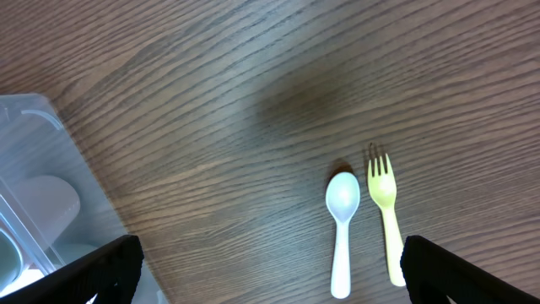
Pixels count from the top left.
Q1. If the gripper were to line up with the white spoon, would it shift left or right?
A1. right

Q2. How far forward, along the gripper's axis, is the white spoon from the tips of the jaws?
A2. around 149 millimetres

